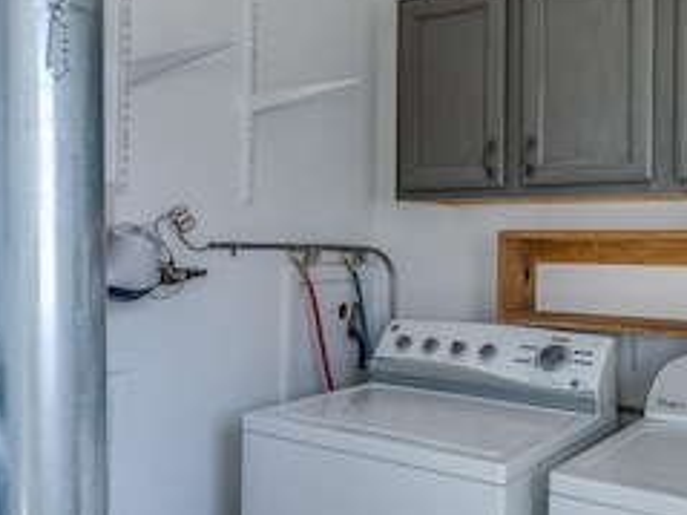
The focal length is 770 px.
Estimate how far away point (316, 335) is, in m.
2.475
